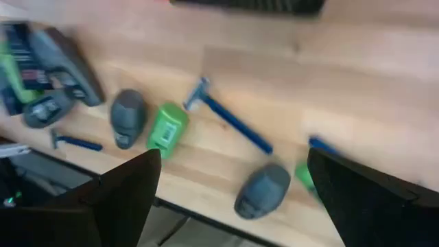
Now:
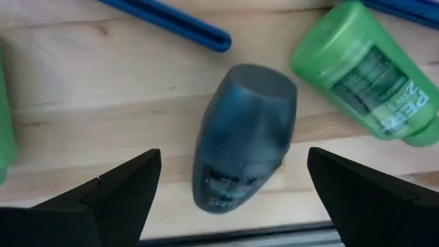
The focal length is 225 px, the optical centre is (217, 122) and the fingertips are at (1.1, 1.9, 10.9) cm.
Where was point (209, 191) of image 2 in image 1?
[242, 205]
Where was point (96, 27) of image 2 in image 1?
[222, 125]
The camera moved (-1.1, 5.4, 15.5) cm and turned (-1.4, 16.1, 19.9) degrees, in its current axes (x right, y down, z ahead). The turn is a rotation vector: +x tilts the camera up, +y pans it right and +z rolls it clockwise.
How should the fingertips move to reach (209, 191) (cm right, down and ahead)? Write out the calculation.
In image 1: (242, 205)
Lens distortion: small
Corrected for the turn = (242, 205) rotated by (1.4, -16.1, -19.9) degrees = (205, 196)
Shift in y = 196 - 191 = 5 px, too small to triangulate
Depth by eye: about 12.0 cm
Right of the camera = (x - centre x) * depth / focal length = (209 - 217) * 12.0 / 225 = -0.4 cm
Down from the camera = (y - centre y) * depth / focal length = (191 - 122) * 12.0 / 225 = 3.7 cm
Offset = (right, down, depth) - fingertips = (-0.4, 3.7, 12.0) - (1.1, 1.9, 10.9) = (-1.5, 1.8, 1.1) cm
Between the fingers? no
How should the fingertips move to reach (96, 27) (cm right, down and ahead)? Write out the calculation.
In image 1: (222, 125)
Lens distortion: small
Corrected for the turn = (222, 125) rotated by (1.4, -16.1, -19.9) degrees = (159, 129)
Shift in y = 129 - 27 = 102 px
Pixels from centre = 129 - 122 = 7 px
Depth = (focal length * move down - pixels from centre * move ahead) / shift = (225 * 5.4 - 7 * 15.5) / 102 = (1215 - 108.5) / 102 = 1106.5 / 102 = 10.8 cm
Right of the camera: about -5.9 cm
Down from the camera: about -4.7 cm
Offset = (right, down, depth) - fingertips = (-5.9, -4.7, 10.8) - (1.1, 1.9, 10.9) = (-7.0, -6.6, -0.1) cm
Between the fingers? no
